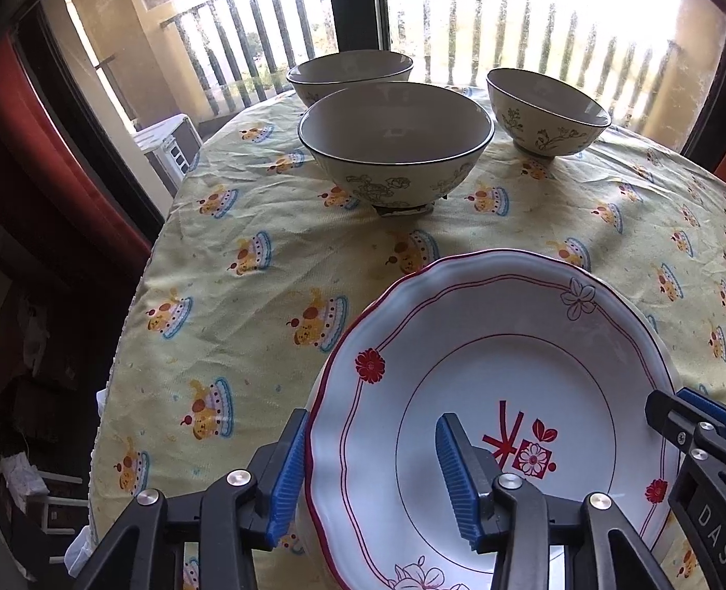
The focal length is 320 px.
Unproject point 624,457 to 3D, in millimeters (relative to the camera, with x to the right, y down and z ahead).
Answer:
(123, 71, 97)

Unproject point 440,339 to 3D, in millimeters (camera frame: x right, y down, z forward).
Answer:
(33, 19, 131)

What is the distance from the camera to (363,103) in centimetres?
21.9

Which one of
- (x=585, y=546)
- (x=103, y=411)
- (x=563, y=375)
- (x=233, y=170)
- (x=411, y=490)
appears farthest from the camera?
(x=233, y=170)

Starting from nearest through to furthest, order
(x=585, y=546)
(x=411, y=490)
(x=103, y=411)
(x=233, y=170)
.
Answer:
1. (x=585, y=546)
2. (x=411, y=490)
3. (x=103, y=411)
4. (x=233, y=170)

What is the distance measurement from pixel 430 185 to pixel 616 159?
302mm

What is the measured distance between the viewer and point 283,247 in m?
0.225

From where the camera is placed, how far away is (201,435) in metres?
0.158

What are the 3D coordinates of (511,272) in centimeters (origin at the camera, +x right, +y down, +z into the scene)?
(6.7, -1.1, 13.3)

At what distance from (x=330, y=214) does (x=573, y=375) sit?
0.194 metres

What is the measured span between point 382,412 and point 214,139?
1.115ft

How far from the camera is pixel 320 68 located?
294mm

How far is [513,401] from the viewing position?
125 mm

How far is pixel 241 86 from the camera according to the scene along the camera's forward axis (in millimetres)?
1788

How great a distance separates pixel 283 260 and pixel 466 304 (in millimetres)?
136

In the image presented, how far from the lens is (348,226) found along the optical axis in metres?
0.228

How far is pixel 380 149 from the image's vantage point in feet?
0.741

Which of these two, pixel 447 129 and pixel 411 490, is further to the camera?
pixel 447 129

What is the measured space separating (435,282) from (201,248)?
197 millimetres

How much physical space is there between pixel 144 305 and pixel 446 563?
0.254 m

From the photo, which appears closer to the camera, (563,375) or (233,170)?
(563,375)

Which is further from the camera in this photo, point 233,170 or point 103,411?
point 233,170

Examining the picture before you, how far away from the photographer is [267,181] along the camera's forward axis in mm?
271
